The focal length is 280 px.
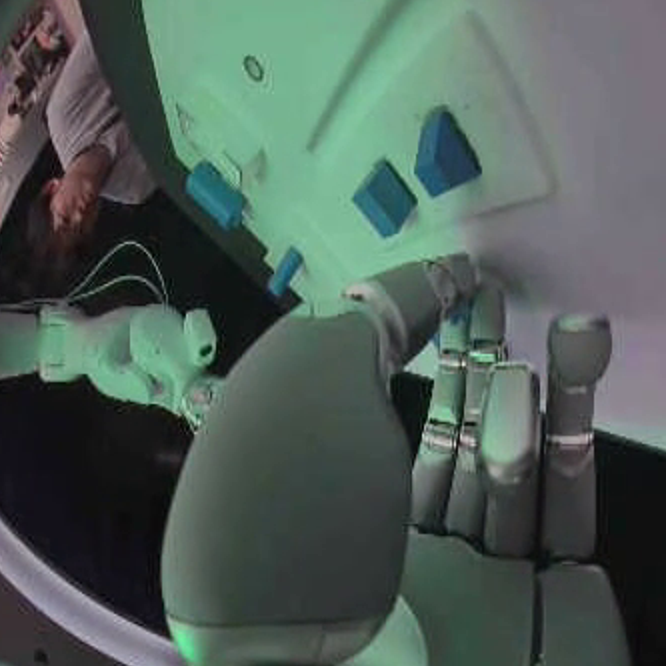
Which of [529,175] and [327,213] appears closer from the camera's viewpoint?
[529,175]

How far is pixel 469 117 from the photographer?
7.0 centimetres

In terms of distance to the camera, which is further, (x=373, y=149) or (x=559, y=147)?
(x=373, y=149)

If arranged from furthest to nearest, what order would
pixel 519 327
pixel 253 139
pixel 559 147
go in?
pixel 253 139 → pixel 519 327 → pixel 559 147

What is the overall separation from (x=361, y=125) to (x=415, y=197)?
35 millimetres

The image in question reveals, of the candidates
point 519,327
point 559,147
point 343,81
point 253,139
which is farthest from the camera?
point 253,139

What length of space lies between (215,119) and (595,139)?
209 mm

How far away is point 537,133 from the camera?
6.0cm

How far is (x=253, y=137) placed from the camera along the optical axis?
171mm

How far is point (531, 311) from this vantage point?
0.11 meters

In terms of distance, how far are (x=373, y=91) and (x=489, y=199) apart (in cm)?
5.6

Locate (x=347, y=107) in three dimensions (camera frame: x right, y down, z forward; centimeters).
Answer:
(0.3, -8.0, 10.6)

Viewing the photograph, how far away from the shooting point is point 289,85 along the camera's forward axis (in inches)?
4.33

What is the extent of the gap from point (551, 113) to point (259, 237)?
32.5 centimetres

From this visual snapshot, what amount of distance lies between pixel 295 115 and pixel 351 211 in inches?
2.27

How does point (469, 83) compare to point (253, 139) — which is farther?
point (253, 139)

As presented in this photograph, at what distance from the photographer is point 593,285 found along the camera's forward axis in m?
0.08

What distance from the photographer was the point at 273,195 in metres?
0.22

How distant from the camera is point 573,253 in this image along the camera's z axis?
76 millimetres

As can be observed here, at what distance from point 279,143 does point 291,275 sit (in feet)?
0.36

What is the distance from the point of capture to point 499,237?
100 mm

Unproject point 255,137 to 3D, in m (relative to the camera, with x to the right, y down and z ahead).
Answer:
(-0.056, -0.106, 0.169)

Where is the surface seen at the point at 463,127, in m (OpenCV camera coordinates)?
(0.040, -0.056, 0.074)
